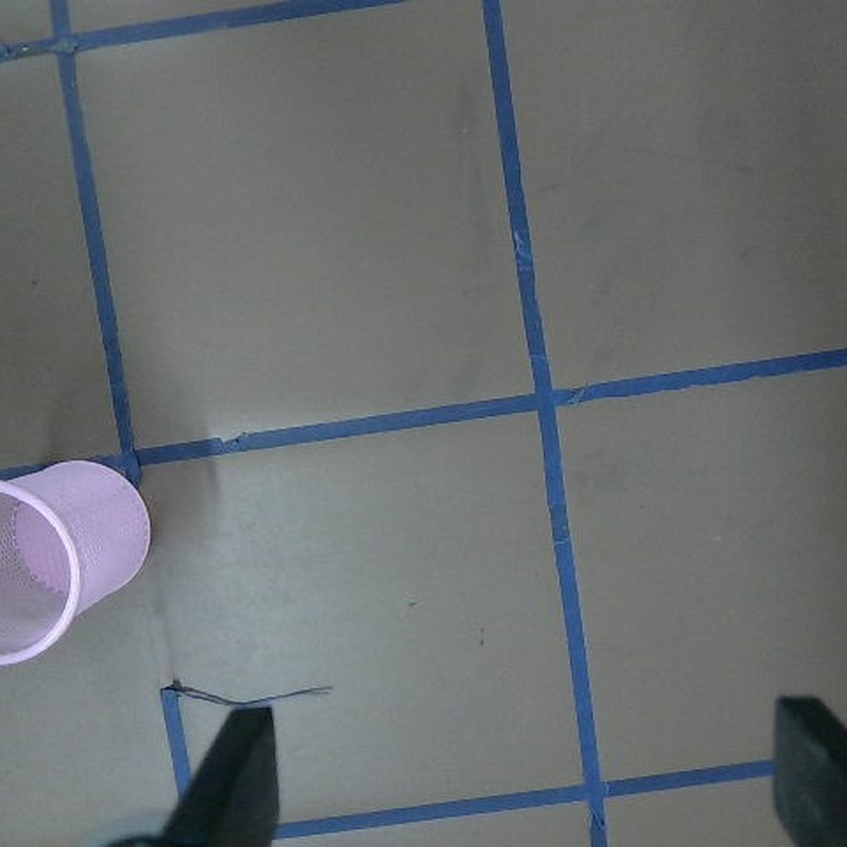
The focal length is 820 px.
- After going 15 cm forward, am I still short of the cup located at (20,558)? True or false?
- True.
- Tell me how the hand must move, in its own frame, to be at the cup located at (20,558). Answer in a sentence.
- Move the gripper 26 cm left, 5 cm down and 29 cm forward.
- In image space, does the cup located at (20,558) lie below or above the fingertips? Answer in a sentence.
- The cup located at (20,558) appears above the fingertips in the shot.
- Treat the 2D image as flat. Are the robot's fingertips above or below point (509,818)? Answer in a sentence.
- The robot's fingertips appear above point (509,818) in the 2D image.
